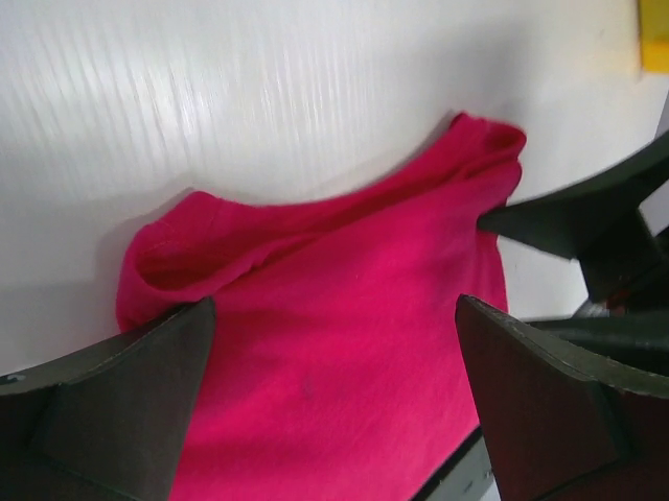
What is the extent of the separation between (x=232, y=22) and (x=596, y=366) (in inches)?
5.51

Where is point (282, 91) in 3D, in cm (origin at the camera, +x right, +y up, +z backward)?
(-2.0, 6.2, -15.2)

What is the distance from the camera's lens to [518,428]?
0.322 ft

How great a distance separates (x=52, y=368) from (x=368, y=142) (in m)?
0.150

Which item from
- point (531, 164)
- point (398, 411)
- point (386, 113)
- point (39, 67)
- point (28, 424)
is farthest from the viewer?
point (531, 164)

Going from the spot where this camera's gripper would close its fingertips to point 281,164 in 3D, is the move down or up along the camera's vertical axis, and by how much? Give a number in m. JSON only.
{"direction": "up", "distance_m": 0.054}

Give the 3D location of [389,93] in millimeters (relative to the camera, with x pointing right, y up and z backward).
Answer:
(24, 75, -188)

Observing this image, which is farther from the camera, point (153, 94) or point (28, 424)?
point (153, 94)

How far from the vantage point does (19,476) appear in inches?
2.48

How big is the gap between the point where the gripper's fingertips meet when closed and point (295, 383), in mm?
56

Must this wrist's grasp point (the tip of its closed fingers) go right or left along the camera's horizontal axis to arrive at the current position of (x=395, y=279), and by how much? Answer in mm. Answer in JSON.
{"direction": "right", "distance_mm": 32}

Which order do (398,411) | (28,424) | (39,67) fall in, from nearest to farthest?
(28,424), (39,67), (398,411)

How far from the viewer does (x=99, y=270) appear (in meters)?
0.128

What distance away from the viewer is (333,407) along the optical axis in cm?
20.6

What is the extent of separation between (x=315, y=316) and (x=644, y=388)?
0.132m

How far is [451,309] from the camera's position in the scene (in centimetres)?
25.8

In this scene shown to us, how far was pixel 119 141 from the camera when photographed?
0.397 feet

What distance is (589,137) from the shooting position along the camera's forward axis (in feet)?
1.235

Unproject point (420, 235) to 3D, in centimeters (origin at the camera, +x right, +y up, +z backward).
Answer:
(4.4, 1.1, -21.7)

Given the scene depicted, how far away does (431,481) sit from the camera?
385 millimetres

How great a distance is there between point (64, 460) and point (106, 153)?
0.279ft

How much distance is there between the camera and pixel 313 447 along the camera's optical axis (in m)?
0.200

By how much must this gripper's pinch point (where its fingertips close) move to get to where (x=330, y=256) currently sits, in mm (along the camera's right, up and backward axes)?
(-1, 17, -29)

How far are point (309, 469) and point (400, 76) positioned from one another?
0.634 ft

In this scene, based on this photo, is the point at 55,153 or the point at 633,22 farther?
the point at 633,22

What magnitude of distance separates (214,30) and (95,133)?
4.9 cm

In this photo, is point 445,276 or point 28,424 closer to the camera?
point 28,424
